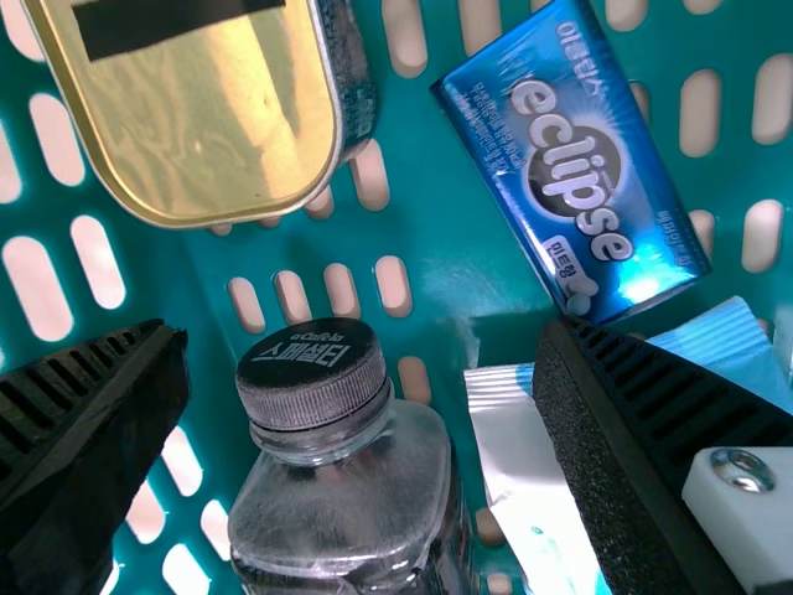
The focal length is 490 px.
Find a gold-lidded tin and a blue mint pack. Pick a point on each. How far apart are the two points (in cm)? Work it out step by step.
Gold-lidded tin: at (224, 120), depth ≈ 9.4 cm
Blue mint pack: at (540, 108), depth ≈ 11.1 cm
Offset in the image plane ≈ 6.7 cm
Depth offset = 11.1 - 9.4 = 1.7 cm
Total distance = √(offset in the image plane² + depth offset²) = √(6.7² + 1.7²) = 6.9 cm
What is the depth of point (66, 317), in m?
0.120
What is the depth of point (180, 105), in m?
0.094
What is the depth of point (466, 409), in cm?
17.2
